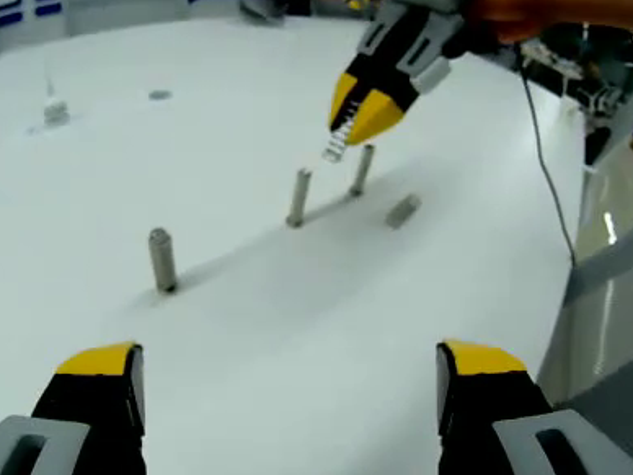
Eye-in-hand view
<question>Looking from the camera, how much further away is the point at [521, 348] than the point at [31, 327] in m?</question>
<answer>0.079</answer>
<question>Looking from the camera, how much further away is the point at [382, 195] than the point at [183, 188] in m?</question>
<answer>0.060</answer>
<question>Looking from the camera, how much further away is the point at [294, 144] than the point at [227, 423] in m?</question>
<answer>0.242</answer>
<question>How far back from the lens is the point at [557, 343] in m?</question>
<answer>0.300</answer>
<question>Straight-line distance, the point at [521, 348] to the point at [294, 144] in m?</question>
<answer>0.348</answer>
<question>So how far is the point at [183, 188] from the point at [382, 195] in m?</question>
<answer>0.216</answer>
